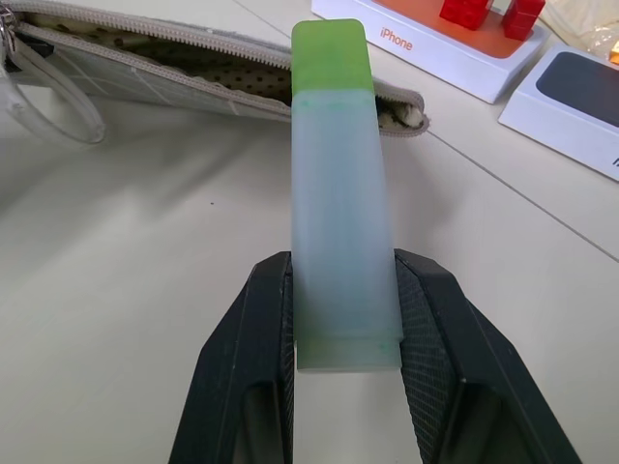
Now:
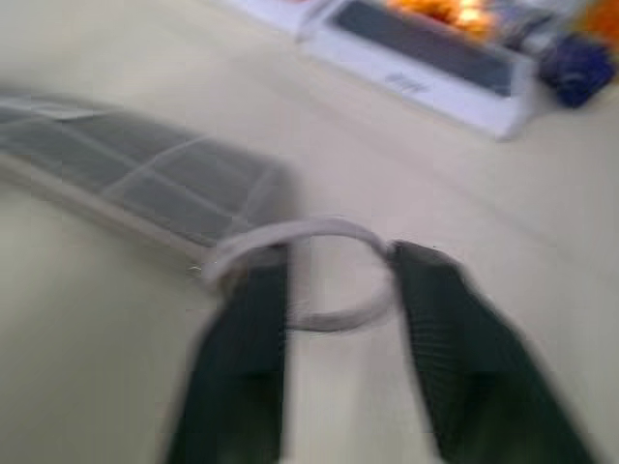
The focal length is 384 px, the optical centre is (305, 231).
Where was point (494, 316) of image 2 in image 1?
on the gripper
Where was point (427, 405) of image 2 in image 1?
on the gripper
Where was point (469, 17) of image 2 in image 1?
out of view
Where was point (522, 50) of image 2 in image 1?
out of view
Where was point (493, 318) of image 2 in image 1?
on the gripper
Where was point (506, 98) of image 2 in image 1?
out of view
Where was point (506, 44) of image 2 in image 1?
out of view
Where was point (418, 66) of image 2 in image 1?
out of view
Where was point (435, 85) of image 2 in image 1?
out of view
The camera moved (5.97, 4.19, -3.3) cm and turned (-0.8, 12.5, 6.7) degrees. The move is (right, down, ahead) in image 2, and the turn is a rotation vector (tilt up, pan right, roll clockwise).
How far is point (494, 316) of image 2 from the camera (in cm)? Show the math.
In image 1: it moves with the camera, so can't triangulate
Depth by eye ≈ 7.1 cm
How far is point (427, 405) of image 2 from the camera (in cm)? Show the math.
In image 1: it moves with the camera, so can't triangulate
Depth by eye ≈ 7.3 cm
